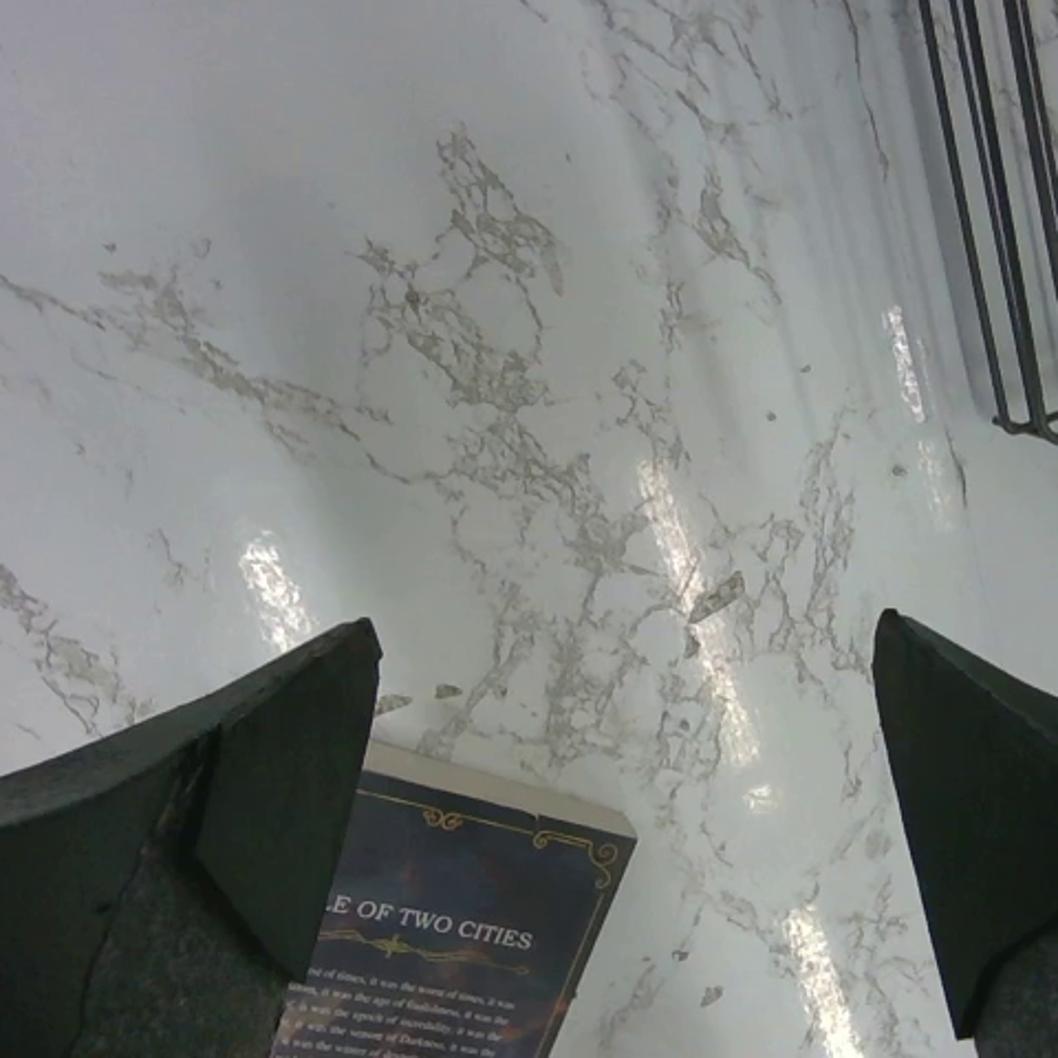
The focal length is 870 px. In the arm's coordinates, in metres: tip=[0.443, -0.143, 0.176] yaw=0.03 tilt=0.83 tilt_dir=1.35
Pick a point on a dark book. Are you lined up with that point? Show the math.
Dark book: pixel (474, 887)
Where the gripper would land, going straight down: (509, 546)
Offset right in the picture ≈ -0.016 m
Offset up in the picture ≈ -0.116 m
Picture right, in the arm's axes = (cos(yaw), sin(yaw)) = (cos(0.03), sin(0.03)) = (1.000, 0.030)
Picture up, in the arm's axes = (-sin(yaw), cos(yaw)) = (-0.030, 1.000)
Move = offset right · picture right + offset up · picture up = -0.016 · (1.000, 0.030) + (-0.116) · (-0.030, 1.000) = (-0.013, -0.116) m
Target = tip + move = (0.443, -0.143) + (-0.013, -0.116) = (0.430, -0.259) m
Distance to move = √((-0.013)² + (-0.116)²) = 0.117 m
Lined up (within 0.02 m)? 0.117 ≥ 0.02, so no
